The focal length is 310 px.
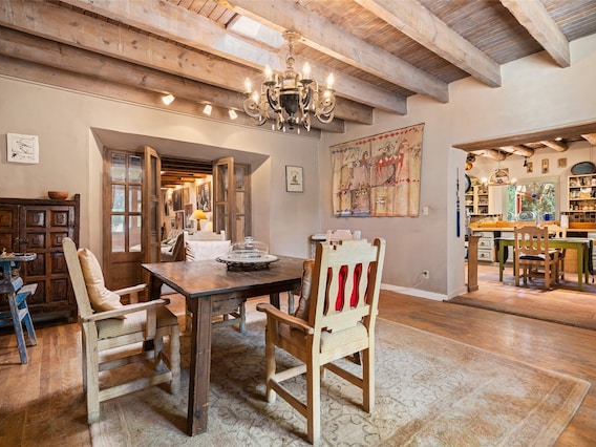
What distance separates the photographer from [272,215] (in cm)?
521

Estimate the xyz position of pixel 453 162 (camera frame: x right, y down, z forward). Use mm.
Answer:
(2105, -826, 4139)

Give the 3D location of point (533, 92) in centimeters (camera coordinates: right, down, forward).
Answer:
(258, -143, 331)

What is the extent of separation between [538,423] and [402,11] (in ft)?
9.21

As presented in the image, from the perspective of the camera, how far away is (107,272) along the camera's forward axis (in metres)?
4.32

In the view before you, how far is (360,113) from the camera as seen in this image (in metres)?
4.79

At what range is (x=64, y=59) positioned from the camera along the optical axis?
10.2 ft

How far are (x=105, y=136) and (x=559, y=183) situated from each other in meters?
9.06

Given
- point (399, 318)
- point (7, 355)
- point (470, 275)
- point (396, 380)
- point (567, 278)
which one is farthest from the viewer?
point (567, 278)

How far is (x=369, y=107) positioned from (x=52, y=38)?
3.88 metres

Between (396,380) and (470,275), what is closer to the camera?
(396,380)

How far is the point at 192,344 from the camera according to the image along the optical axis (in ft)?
5.25

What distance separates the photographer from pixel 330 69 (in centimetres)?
361

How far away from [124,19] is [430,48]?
2459 mm

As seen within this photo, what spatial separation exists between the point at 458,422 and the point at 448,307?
2.36 meters

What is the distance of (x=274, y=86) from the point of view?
2.40 metres

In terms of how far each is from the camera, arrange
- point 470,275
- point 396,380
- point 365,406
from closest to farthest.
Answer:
1. point 365,406
2. point 396,380
3. point 470,275

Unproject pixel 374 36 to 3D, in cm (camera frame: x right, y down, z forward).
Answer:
(74, -180, 299)

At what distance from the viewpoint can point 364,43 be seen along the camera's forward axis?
306 cm

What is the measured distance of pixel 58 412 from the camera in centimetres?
181

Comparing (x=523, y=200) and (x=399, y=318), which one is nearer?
(x=399, y=318)

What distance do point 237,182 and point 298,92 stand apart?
3.26 meters

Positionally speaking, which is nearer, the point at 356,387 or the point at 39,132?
the point at 356,387
